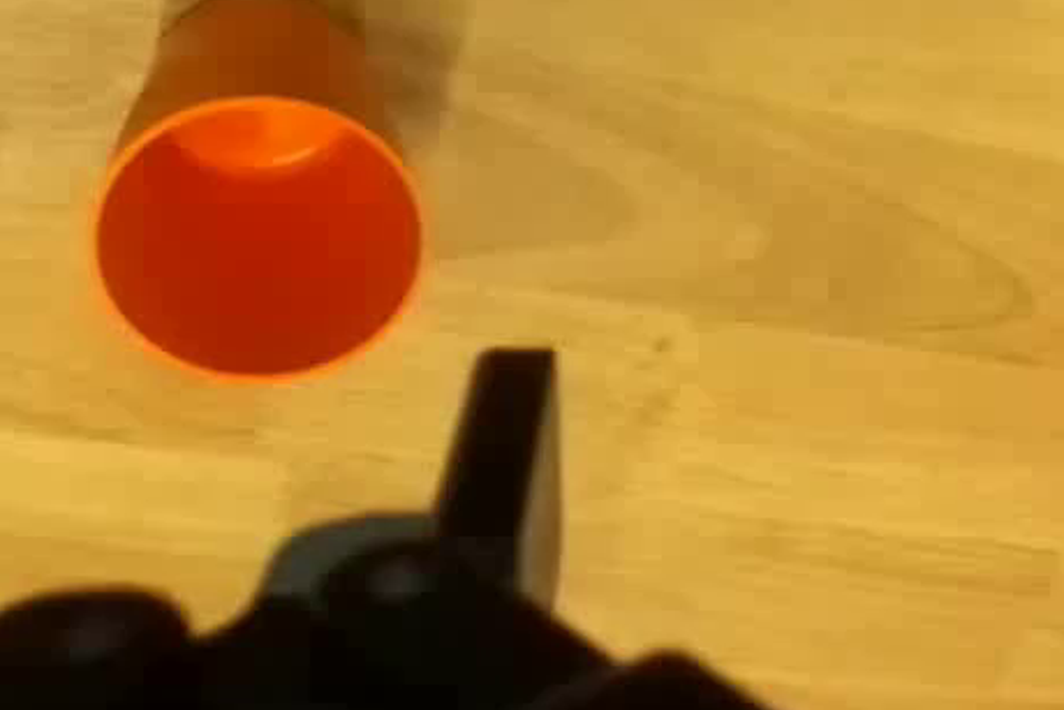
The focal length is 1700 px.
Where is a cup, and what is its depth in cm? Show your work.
Position in the image: (260, 234)
Endpoints: (222, 376), (321, 1)
Size in pixels = √((321 − 222)² + (376 − 1)²) = 388 px
Real size ≈ 10.1 cm
Distance = focal length × real size / size in pixels = 1700 × 10.1 / 388 = 44.3 cm
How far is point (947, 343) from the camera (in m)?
0.557
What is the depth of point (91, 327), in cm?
48.8
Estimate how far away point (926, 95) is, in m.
0.505
